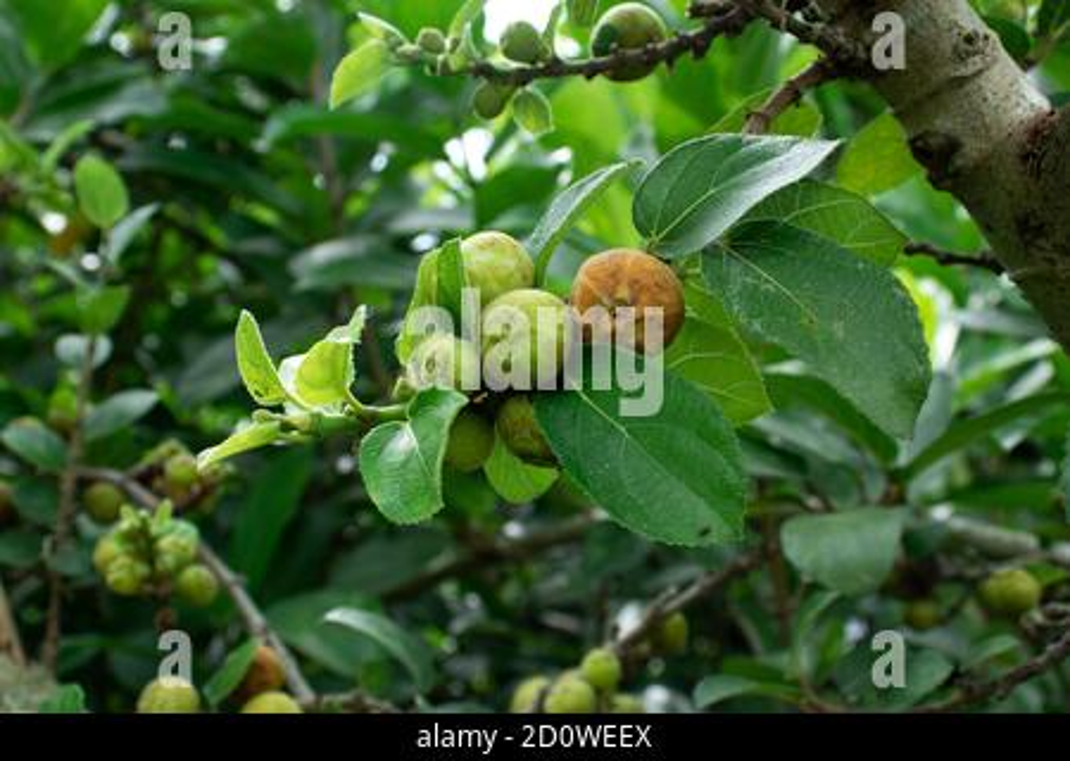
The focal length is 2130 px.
Q: Report the depth value at the twig near x=67, y=510. Roughly is fine.
A: Judging by eye, the twig near x=67, y=510 is 937 mm from the camera.
Q: Width of the fig tree branch near x=224, y=581 please. Roughly is fine.
A: The fig tree branch near x=224, y=581 measures 8 mm across.
Q: depth from camera for the fig tree branch near x=224, y=581
Roughly is fine.
A: The camera depth at the fig tree branch near x=224, y=581 is 881 mm.
